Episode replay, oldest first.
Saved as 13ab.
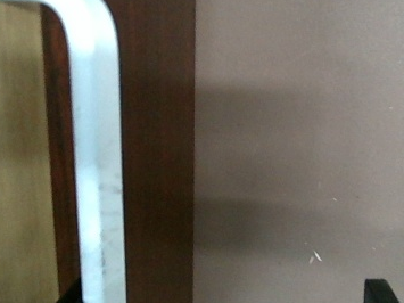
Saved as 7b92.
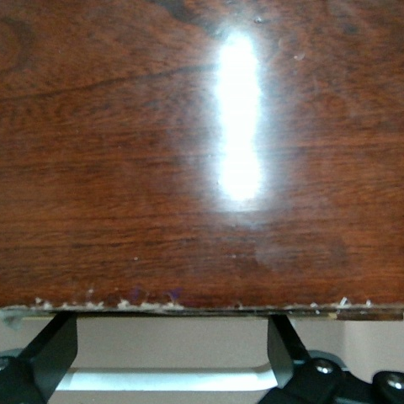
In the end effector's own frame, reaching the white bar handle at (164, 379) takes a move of 3 mm to the left, 19 mm down and 13 mm back.
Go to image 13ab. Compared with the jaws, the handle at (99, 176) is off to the left.
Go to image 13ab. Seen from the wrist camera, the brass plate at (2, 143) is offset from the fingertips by 68 mm to the left.
